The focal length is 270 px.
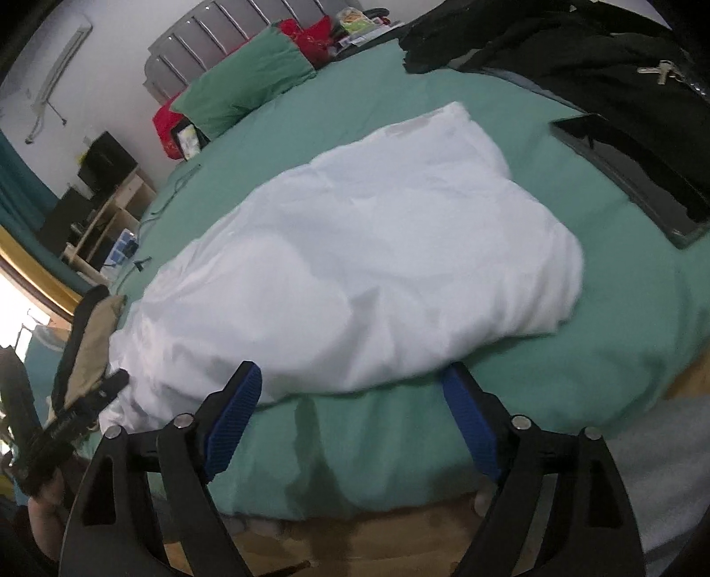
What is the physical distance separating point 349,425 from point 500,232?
120 millimetres

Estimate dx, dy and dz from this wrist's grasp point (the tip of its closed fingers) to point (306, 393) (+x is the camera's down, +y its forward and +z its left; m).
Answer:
(0.017, 0.009, 0.026)

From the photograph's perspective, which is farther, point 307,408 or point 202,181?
point 202,181

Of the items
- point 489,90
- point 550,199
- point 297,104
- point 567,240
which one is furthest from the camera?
point 297,104

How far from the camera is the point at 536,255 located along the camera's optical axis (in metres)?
0.098

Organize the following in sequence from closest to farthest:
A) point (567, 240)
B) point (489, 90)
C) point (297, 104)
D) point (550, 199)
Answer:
point (567, 240)
point (550, 199)
point (489, 90)
point (297, 104)

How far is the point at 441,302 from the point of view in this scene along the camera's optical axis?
11.2cm

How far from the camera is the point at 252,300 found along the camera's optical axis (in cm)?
14.7

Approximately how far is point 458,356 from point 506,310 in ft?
0.091

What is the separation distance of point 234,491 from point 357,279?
0.487ft

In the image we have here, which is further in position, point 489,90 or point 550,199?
point 489,90

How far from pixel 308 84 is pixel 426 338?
98.2 cm

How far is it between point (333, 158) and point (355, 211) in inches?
4.51

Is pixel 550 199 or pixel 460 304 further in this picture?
pixel 550 199

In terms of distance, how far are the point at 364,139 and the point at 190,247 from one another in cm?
27.4

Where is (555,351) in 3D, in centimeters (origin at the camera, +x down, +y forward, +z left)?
(2.6, 9.6, -9.1)

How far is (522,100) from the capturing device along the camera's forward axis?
196 millimetres

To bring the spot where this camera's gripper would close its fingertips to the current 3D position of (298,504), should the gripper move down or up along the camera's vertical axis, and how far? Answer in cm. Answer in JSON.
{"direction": "down", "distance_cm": 7.2}

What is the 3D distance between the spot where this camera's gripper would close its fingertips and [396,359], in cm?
2.5

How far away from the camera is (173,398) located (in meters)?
0.154

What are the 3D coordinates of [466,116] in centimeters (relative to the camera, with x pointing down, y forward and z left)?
(-17.5, 21.1, -11.2)

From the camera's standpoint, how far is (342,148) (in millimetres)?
262

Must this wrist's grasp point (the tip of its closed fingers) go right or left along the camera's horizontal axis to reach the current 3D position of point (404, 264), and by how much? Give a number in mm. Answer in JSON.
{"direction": "right", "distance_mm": 25}

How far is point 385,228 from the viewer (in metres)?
0.164

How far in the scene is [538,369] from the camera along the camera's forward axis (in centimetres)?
9.6

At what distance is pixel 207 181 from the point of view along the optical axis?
561 mm

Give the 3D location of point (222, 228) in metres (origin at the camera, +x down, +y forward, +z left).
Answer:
(-0.083, 0.310, 0.166)
